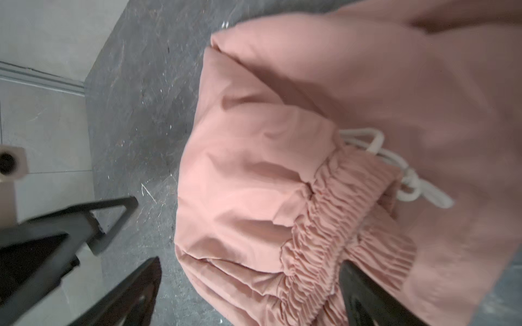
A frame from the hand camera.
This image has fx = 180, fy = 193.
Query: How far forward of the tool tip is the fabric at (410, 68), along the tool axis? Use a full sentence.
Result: In the pointing direction, the distance still to close between the jaws and the fabric at (410, 68) is 3.4 in.
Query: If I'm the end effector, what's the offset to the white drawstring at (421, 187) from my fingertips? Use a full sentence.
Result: The end effector reaches the white drawstring at (421, 187) with its fingertips after moving 4.9 in to the right, 0.5 in up and 1.9 in forward.
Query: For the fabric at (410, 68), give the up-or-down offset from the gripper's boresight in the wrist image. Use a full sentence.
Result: The gripper-frame vertical offset from the gripper line to the fabric at (410, 68) comes out to 3.3 in up.
